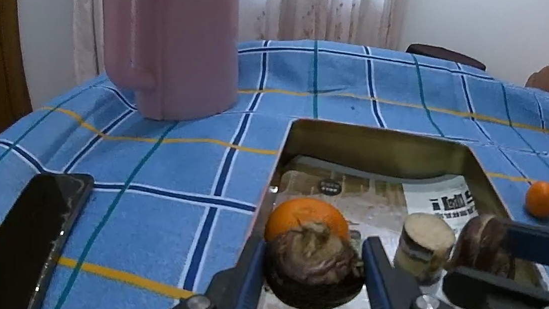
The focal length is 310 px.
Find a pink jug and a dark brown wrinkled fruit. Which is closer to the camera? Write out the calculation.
Pink jug: at (172, 21), depth: about 26.3 cm
Dark brown wrinkled fruit: at (312, 269), depth: about 10.3 cm
Compare the depths: 10.3 < 26.3
Answer: dark brown wrinkled fruit
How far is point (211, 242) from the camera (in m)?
0.178
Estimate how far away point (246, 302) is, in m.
0.083
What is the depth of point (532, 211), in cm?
22.5
